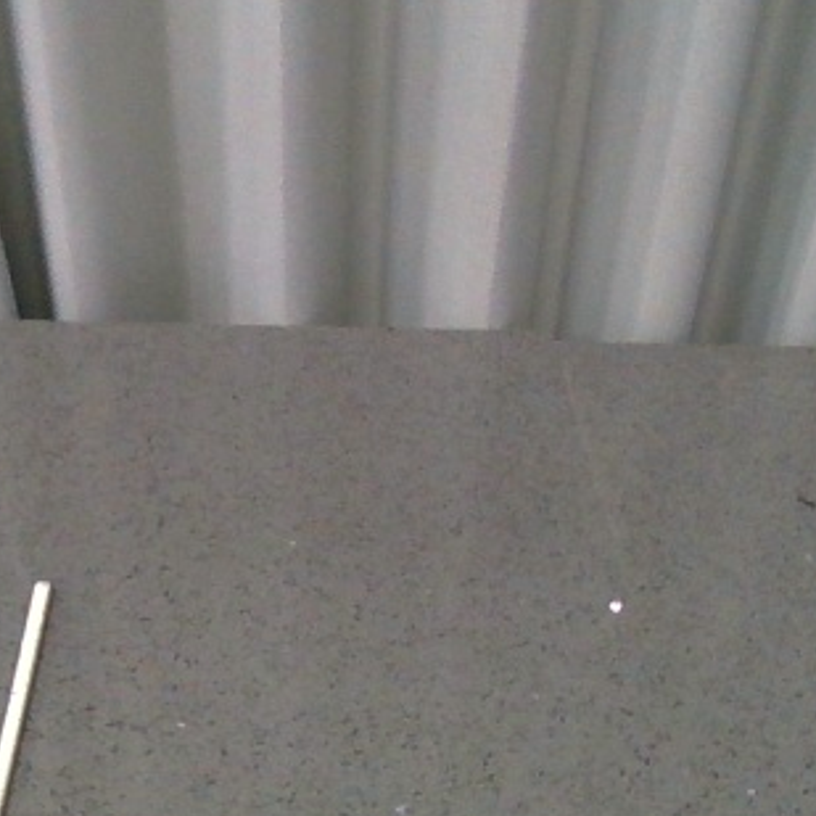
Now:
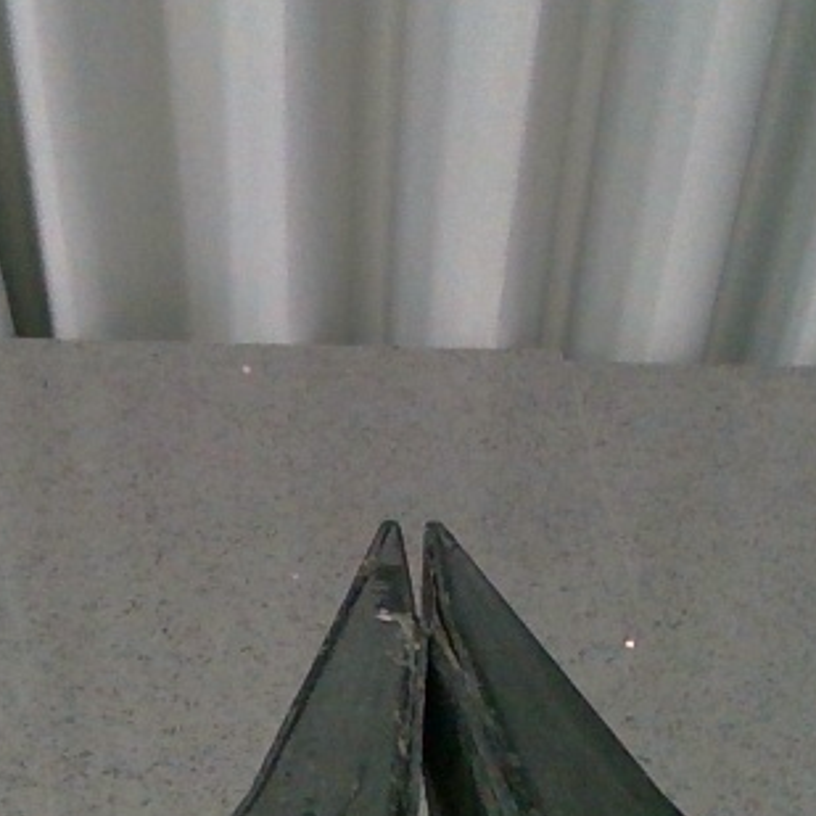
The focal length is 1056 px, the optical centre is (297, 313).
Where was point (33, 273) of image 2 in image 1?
[36, 256]
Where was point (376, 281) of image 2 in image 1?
[371, 264]
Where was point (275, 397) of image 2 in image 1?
[273, 375]
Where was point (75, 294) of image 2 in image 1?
[76, 276]
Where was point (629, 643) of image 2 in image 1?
[614, 605]
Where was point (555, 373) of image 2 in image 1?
[546, 352]
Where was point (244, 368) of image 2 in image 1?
[242, 348]
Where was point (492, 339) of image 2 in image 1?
[484, 320]
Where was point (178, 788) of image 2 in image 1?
[179, 739]
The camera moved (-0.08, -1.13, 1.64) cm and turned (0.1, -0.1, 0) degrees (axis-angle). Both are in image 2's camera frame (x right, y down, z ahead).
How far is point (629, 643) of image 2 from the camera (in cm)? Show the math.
Match in image 1: (614, 605)
Lens distortion: small
Corrected for the turn = (614, 605) rotated by (-0.1, 0.1, 0) degrees = (616, 607)
Shift in y = 607 - 643 = -36 px
Pixels from centre = 607 - 313 = 294 px
Depth = (focal length · move down - pixels from centre · move ahead) / shift = (1056 · (-1.13) - 294 · 1.64) / (-36) = (-1193.28 - 482.16) / (-36) = -1675.44 / (-36) = 46.5 cm
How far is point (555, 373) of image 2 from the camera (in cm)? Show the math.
Match in image 1: (546, 352)
Lens distortion: small
Corrected for the turn = (546, 352) rotated by (-0.1, 0.1, 0) degrees = (548, 354)
Shift in y = 354 - 373 = -19 px
Pixels from centre = 354 - 313 = 41 px
Depth = (focal length · move down - pixels from centre · move ahead) / shift = (1056 · (-1.13) - 41 · 1.64) / (-19) = (-1193.28 - 67.24) / (-19) = -1260.52 / (-19) = 66.3 cm
